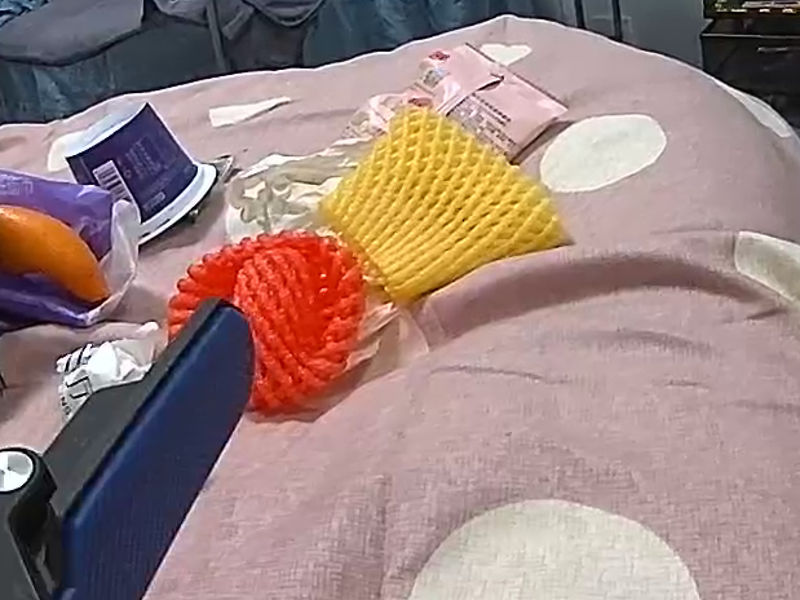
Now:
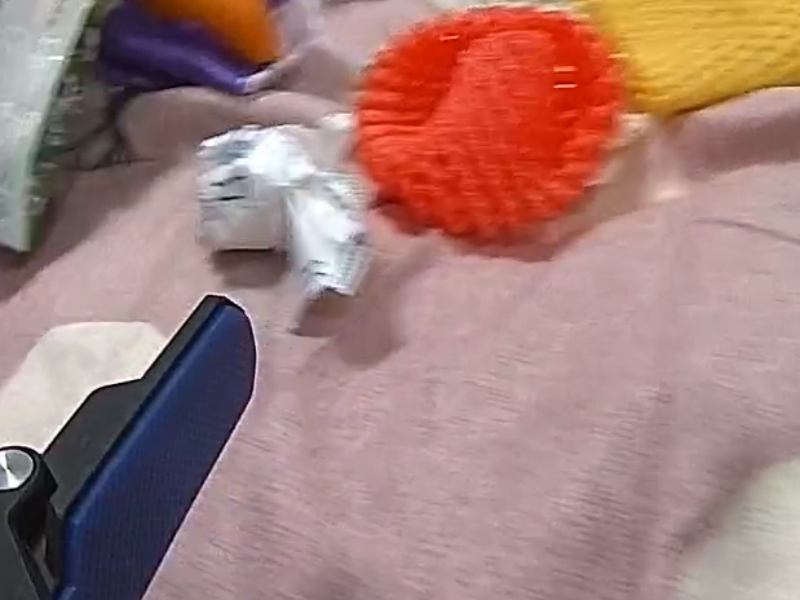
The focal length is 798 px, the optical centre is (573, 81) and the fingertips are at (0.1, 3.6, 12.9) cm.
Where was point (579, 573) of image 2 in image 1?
out of view
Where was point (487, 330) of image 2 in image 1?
[270, 465]
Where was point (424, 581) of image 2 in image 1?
out of view
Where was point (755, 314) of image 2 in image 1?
[459, 423]
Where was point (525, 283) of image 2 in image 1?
[300, 434]
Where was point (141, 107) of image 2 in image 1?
[5, 345]
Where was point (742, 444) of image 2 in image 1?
[446, 505]
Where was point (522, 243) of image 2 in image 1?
[302, 410]
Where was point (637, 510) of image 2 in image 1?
[372, 556]
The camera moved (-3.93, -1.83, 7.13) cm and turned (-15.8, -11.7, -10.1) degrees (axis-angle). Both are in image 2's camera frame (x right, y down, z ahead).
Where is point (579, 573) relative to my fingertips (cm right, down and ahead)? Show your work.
In image 1: out of view, so can't triangulate
Depth ≈ 11.9 cm
Right of the camera ≈ 0.1 cm
Down from the camera ≈ 8.5 cm
From the fingertips = (right, down, depth) − fingertips = (0.1, 8.5, 11.9) − (0.1, 3.6, 12.9) = (0.0, 4.9, -1.0) cm
Would closing now pinch that exact spot? no
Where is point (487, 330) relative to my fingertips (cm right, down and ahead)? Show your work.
In image 1: (270, 465)
Lens distortion: too large to triangulate
Depth ≈ 18.1 cm
Right of the camera ≈ -2.0 cm
Down from the camera ≈ 5.9 cm
From the fingertips = (right, down, depth) − fingertips = (-2.0, 5.9, 18.1) − (0.1, 3.6, 12.9) = (-2.1, 2.3, 5.2) cm
Would closing now pinch that exact spot? no
